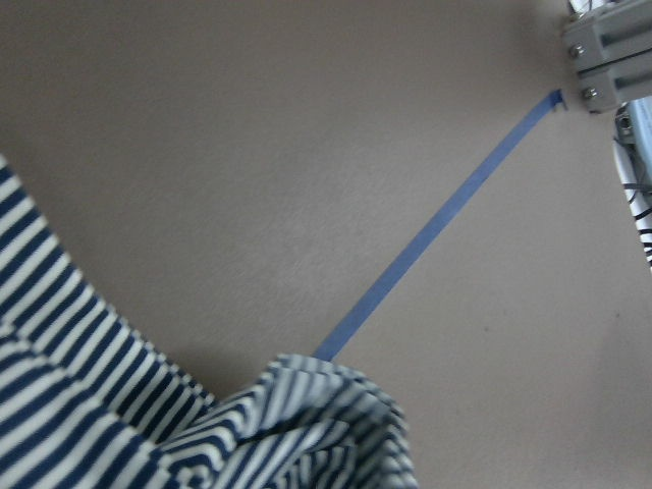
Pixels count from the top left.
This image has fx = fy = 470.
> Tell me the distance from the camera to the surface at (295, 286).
Approximately 201 mm.
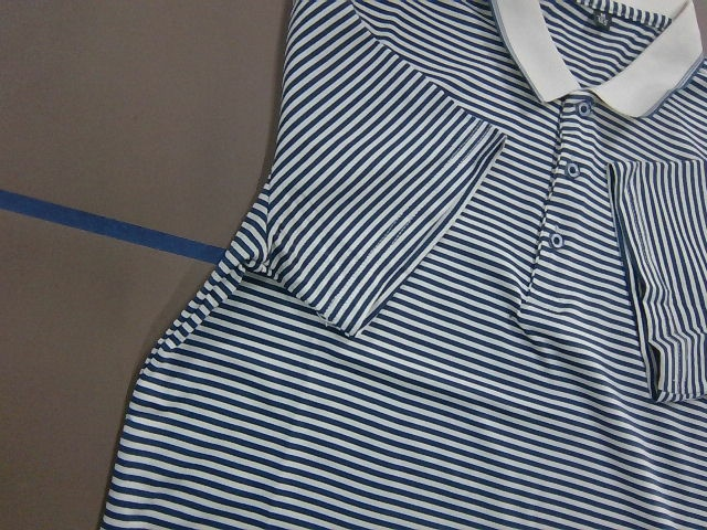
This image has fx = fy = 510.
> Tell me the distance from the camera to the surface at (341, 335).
Approximately 300 mm.
